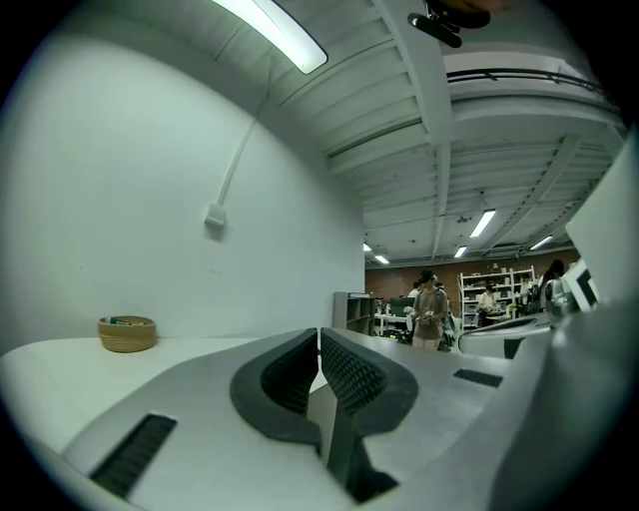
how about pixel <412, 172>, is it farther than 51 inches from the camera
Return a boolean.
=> True
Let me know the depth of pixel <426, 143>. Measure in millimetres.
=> The camera is 1080 millimetres from pixel <426, 143>.
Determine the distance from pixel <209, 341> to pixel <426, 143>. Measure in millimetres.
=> It's about 2191 millimetres.
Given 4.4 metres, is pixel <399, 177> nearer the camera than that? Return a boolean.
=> True
